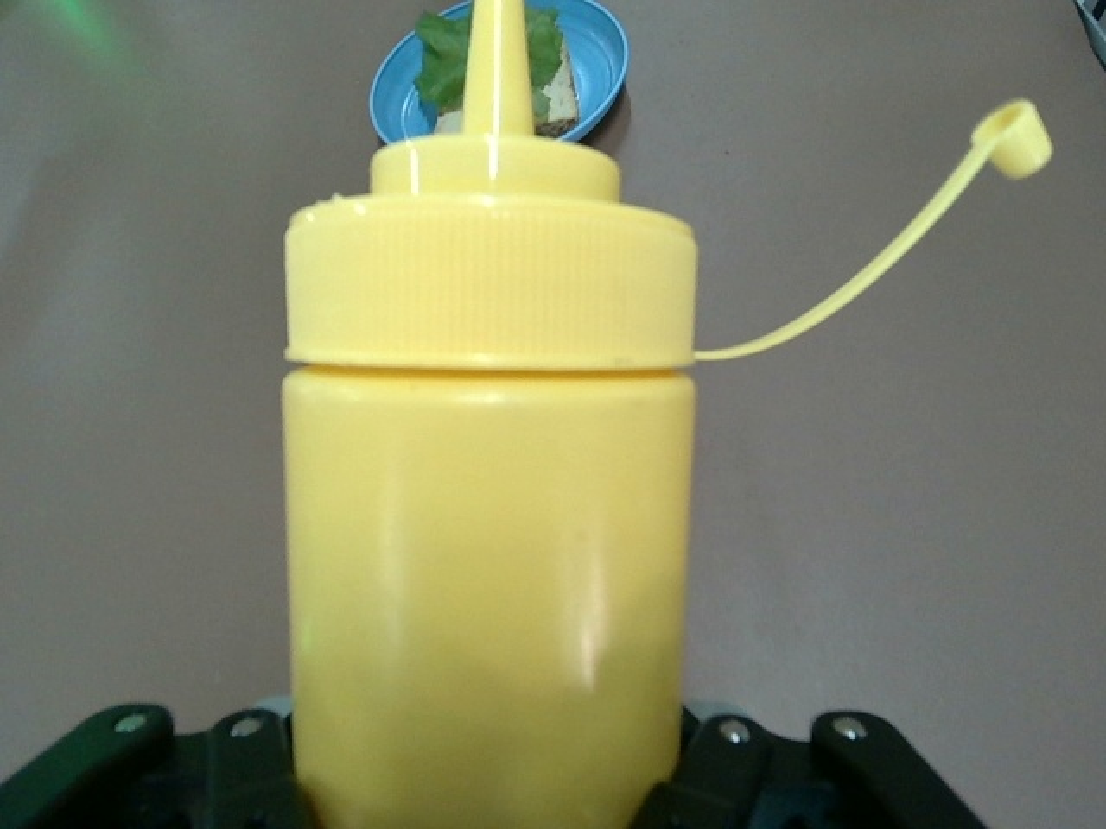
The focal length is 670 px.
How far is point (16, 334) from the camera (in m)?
0.49
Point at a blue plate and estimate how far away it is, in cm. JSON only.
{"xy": [401, 116], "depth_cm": 51.1}
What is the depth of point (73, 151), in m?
0.59
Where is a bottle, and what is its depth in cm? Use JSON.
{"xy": [489, 405], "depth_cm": 7.7}
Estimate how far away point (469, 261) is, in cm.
7.6
